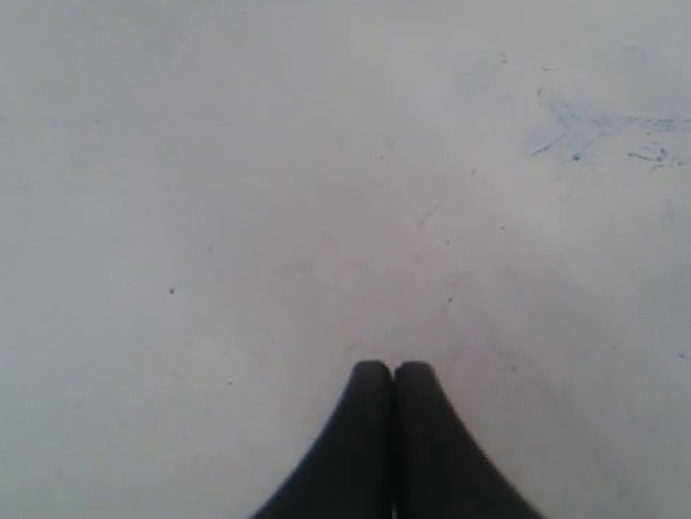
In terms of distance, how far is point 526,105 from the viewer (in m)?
0.206

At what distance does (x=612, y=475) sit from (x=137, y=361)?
0.109m

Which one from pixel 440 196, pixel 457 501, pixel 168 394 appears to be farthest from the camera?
pixel 440 196

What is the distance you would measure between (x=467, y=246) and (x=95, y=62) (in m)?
0.108

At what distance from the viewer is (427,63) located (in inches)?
8.11

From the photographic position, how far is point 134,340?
0.517 feet

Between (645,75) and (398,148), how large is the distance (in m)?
0.091

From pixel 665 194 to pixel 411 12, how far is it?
0.093m

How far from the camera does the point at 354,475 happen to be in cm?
8.3

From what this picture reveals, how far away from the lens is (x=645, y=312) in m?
0.182

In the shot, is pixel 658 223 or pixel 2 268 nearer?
pixel 2 268

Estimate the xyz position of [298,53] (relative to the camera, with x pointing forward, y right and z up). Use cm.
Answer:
(19.9, -1.3, 5.8)

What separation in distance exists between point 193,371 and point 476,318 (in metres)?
0.068

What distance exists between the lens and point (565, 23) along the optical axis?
0.224 meters

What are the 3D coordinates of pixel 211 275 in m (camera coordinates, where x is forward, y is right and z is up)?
(0.166, -0.031, -0.004)

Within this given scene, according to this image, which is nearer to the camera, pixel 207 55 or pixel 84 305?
pixel 84 305

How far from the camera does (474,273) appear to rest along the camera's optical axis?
0.178 meters

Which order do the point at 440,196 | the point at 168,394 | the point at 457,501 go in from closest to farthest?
the point at 457,501, the point at 168,394, the point at 440,196

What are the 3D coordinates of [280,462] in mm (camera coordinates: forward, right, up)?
(152, -13, -42)

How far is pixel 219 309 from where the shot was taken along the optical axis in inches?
6.42

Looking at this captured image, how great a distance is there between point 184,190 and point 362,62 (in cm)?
6.5

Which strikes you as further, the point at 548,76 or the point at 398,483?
the point at 548,76

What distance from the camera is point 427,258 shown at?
0.583 feet
